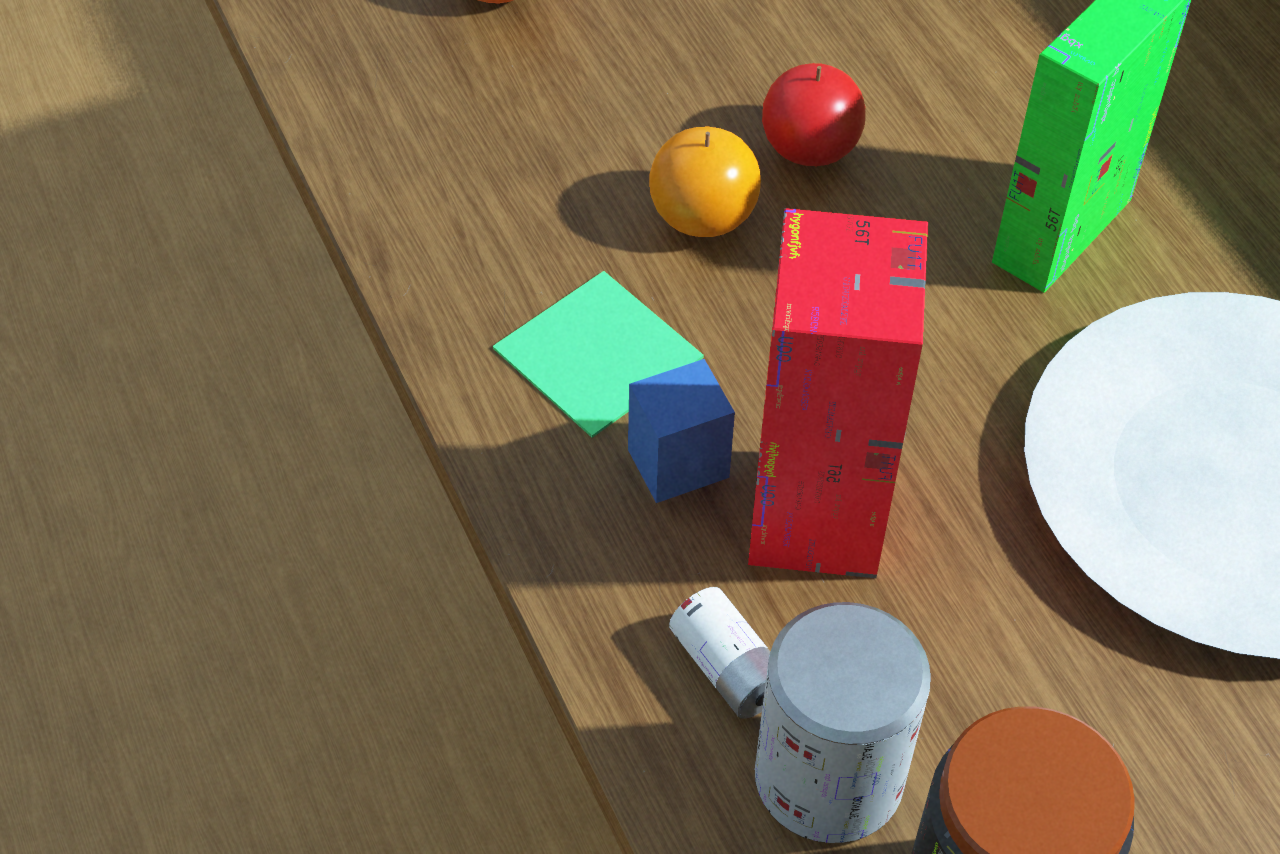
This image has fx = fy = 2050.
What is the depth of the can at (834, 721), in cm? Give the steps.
Real size ~ 7.1 cm
Opposite edges: (762, 711), (917, 734)
Apparent size = sqrt((917 - 762)**2 + (734 - 711)**2) = 157 px
Depth = focal length * real size / apparent size = 2050 * 7.1 / 157 = 92.7 cm
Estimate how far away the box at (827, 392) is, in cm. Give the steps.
Real size ~ 6.8 cm
Opposite edges: (766, 386), (910, 401)
Apparent size = sqrt((910 - 766)**2 + (401 - 386)**2) = 145 px
Depth = focal length * real size / apparent size = 2050 * 6.8 / 145 = 96.1 cm
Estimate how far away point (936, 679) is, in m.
1.051
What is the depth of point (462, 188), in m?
1.252
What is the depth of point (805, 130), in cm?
122.6
